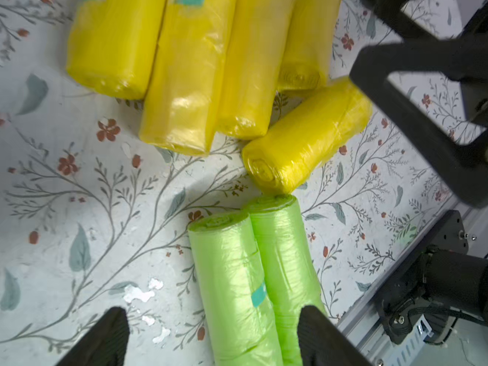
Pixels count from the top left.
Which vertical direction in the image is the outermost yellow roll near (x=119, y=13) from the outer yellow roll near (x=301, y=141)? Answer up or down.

up

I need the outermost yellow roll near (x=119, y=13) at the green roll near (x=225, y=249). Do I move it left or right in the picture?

right

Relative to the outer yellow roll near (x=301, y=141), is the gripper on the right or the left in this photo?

left

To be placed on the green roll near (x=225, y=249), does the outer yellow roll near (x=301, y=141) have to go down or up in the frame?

down

